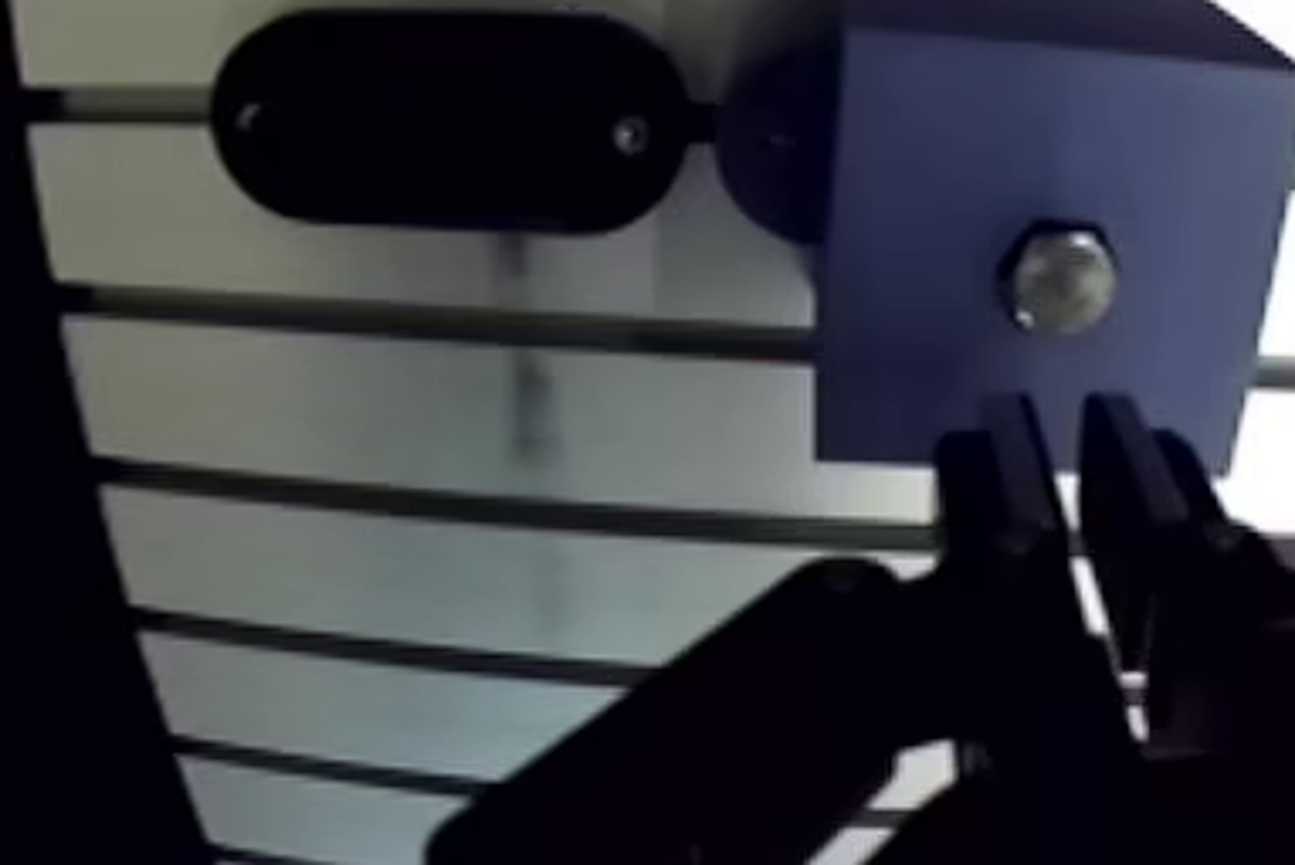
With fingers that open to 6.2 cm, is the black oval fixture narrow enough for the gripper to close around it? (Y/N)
Y
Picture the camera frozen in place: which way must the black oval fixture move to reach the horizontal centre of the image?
Right
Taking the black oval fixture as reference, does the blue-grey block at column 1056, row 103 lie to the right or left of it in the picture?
Right
